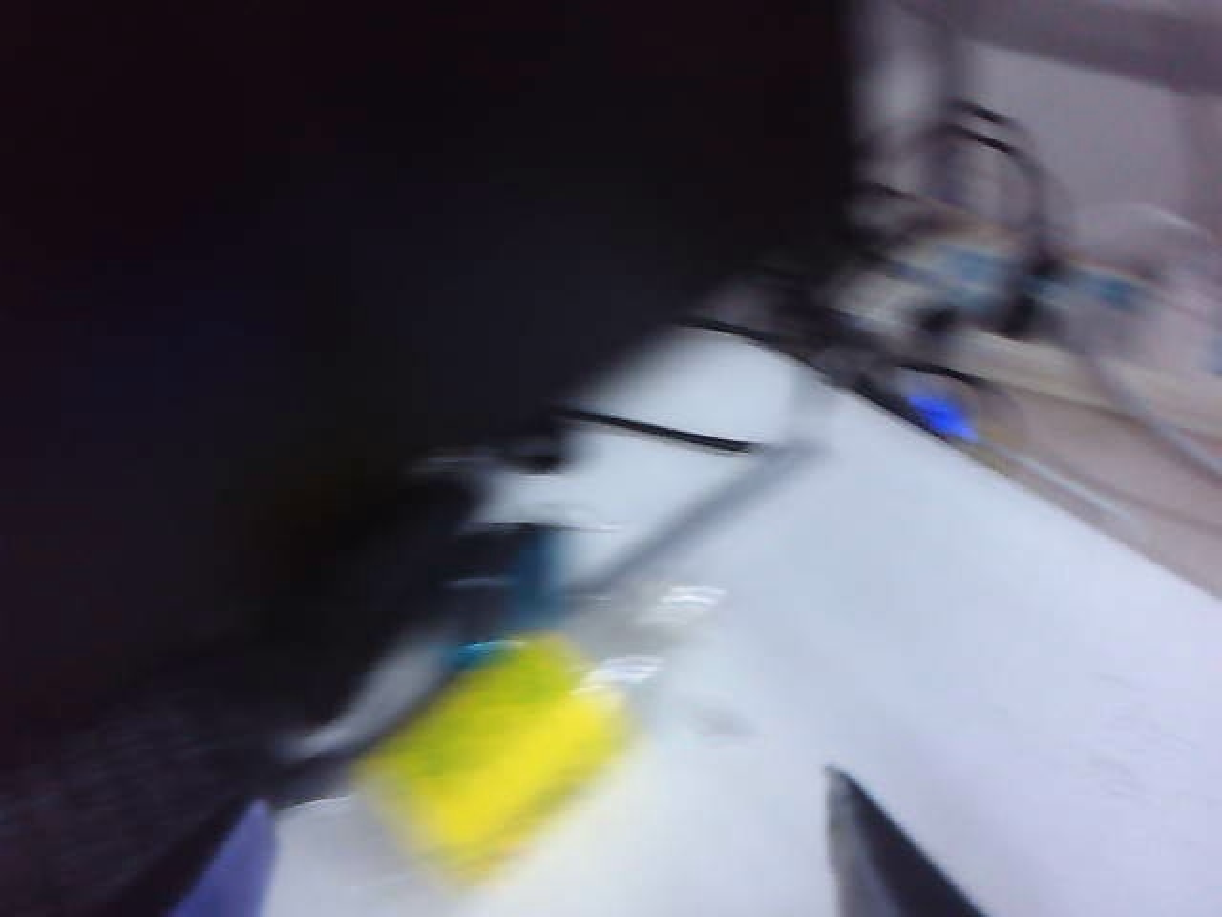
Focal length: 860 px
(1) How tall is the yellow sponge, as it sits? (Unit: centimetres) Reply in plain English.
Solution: The yellow sponge stands 5.9 centimeters high.
